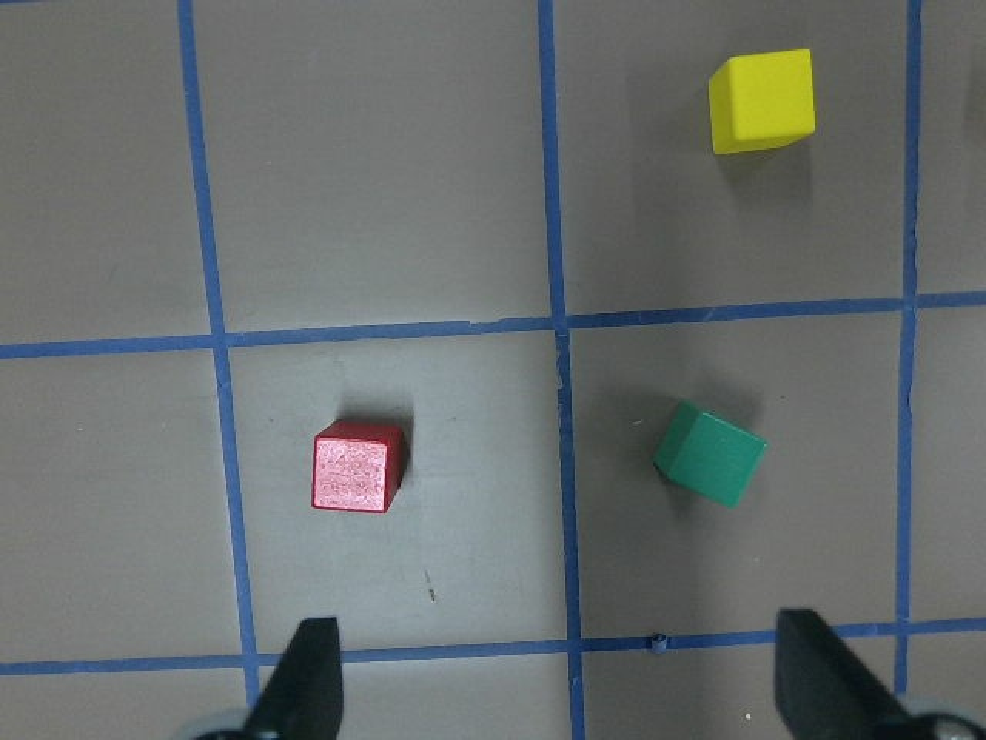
**Tap the yellow block at (761, 93) on its side farthest from the red block at (358, 470). Does it scoot right or left as the camera sees it?
1. right 2. left**
2

**Turn this picture upside down. Is the red block at (358, 470) then on the right or left of the yellow block at (761, 93)?
1. right 2. left**
1

